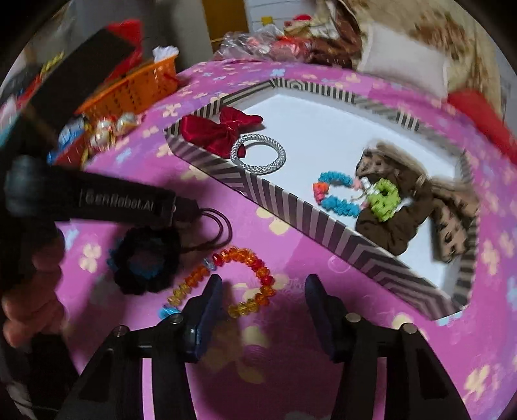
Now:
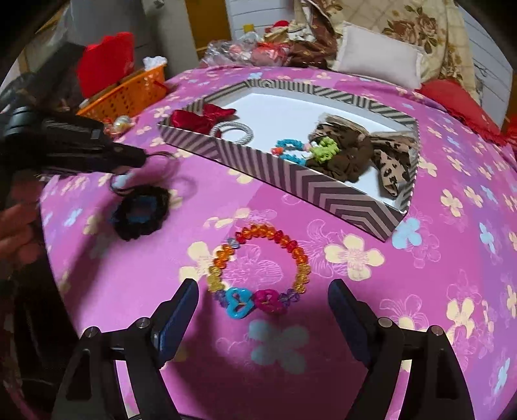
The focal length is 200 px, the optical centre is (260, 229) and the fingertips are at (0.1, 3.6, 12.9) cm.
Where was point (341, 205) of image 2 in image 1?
[401, 287]
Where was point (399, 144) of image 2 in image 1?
[465, 203]
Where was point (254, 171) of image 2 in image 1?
[291, 219]
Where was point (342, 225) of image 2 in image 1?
[394, 301]
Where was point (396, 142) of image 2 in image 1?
[462, 200]
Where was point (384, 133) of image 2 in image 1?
[446, 181]
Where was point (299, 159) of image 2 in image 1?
[350, 206]
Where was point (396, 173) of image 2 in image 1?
[458, 239]
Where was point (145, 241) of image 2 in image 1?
[153, 300]
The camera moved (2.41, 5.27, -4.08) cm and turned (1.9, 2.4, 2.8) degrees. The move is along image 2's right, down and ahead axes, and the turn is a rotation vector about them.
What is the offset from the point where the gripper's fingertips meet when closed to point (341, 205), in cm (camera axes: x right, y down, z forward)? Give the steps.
In image 1: (401, 287)
Lens distortion: too large to triangulate
Depth: about 14.1 cm
Right of the camera: about 6.2 cm
Down from the camera: about -1.8 cm
From the fingertips = (right, down, depth) - fingertips = (6.2, -1.8, 14.1) - (0.1, 3.6, 12.9) = (6.1, -5.4, 1.2) cm
Is that point where the fingertips would close? no
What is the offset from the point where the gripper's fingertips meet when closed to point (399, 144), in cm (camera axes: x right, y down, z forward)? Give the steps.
In image 1: (465, 203)
Lens distortion: too large to triangulate
Depth: about 13.5 cm
Right of the camera: about 12.5 cm
Down from the camera: about -7.7 cm
From the fingertips = (right, down, depth) - fingertips = (12.5, -7.7, 13.5) - (0.1, 3.6, 12.9) = (12.4, -11.3, 0.6) cm
Is that point where the fingertips would close? no
